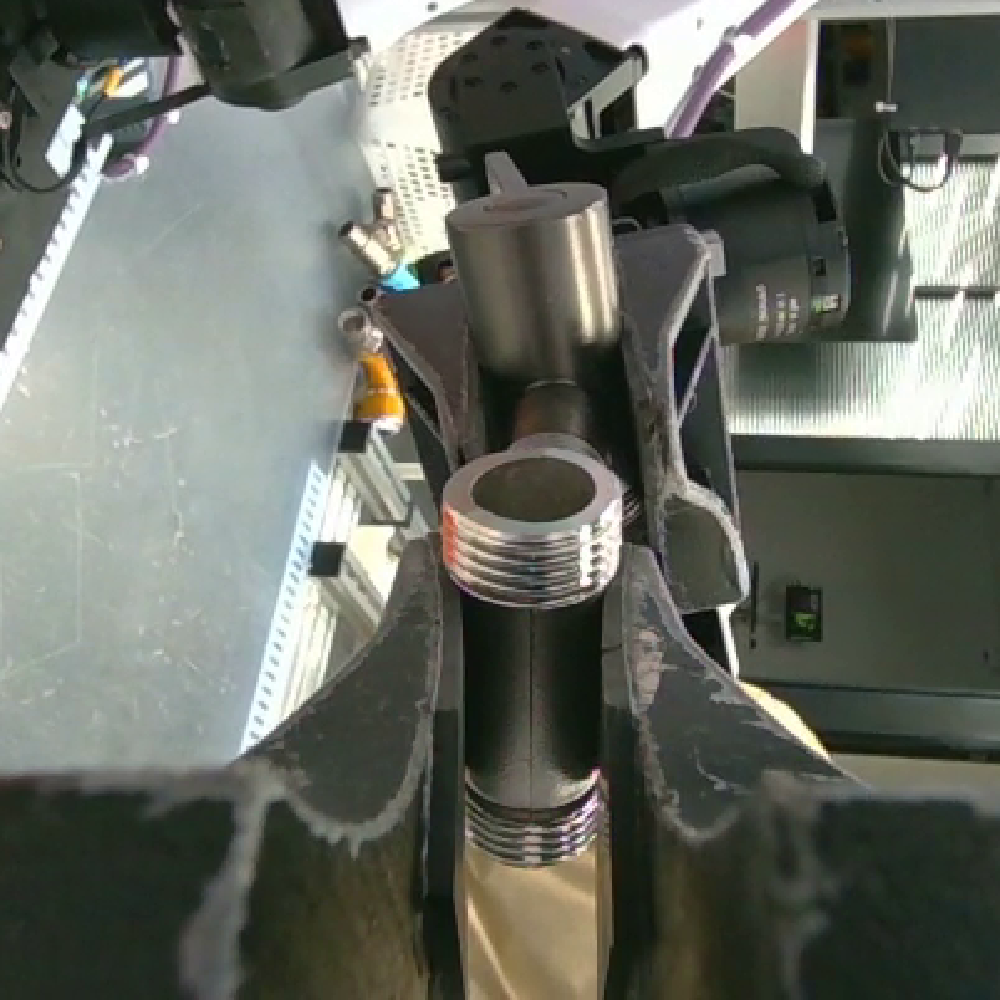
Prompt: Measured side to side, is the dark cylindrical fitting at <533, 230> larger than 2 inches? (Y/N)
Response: N.

